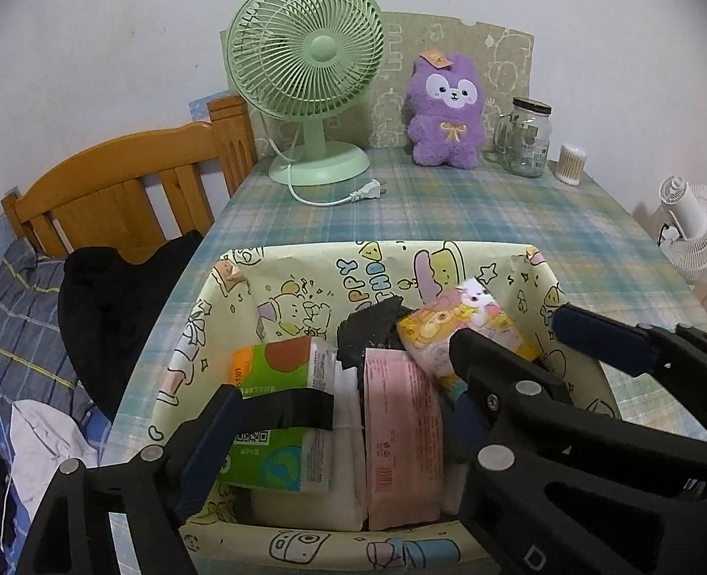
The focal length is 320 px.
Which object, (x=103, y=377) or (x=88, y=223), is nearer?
(x=103, y=377)

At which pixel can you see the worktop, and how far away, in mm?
[524,216], 397 mm

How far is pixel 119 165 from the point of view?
556mm

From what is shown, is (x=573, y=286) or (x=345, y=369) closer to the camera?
(x=345, y=369)

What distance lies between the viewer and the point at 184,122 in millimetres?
541

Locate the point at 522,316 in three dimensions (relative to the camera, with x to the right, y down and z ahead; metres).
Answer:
(0.106, 0.017, 0.179)

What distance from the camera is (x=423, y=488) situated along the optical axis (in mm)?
133

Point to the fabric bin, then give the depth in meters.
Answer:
[384, 273], 0.187 meters

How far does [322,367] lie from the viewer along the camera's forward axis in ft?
0.48

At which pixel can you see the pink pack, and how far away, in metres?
(402, 434), 0.144 metres

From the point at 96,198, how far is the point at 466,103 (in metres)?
0.88

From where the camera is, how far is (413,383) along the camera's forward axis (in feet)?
0.51

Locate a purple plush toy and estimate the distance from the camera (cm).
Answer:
(446, 112), 46.1 cm

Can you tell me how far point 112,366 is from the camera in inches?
19.50

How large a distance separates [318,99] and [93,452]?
2.604 feet

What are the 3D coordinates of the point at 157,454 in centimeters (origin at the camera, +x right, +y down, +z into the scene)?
(-5.1, 4.3, 6.3)

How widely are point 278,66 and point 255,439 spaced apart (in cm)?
38.6

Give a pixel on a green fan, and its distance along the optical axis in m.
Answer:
[307, 71], 0.324 m

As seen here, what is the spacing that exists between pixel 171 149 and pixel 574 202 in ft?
2.57

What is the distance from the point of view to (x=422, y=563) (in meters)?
0.07

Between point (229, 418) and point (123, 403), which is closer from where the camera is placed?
point (229, 418)

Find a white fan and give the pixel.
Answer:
[700,237]

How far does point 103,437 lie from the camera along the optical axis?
47.5 centimetres
